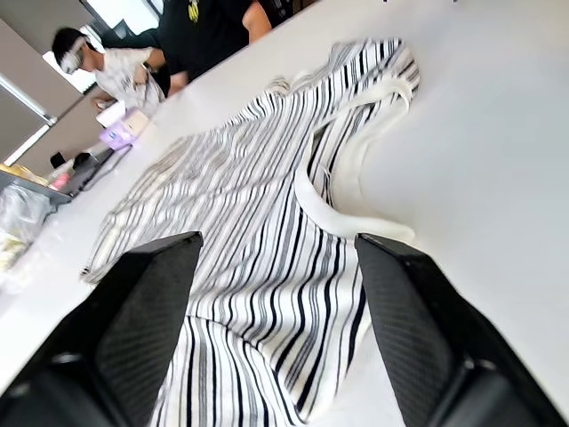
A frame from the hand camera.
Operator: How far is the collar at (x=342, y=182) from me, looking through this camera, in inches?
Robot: 8.5 in
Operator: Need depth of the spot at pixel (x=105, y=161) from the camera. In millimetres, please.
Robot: 845 mm
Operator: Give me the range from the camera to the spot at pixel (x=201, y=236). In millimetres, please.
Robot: 103 mm
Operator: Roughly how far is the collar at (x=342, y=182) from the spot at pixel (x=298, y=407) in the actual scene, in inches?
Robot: 6.1 in
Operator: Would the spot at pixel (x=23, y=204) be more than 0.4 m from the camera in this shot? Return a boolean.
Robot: true
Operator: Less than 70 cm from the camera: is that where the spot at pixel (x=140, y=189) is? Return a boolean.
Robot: true
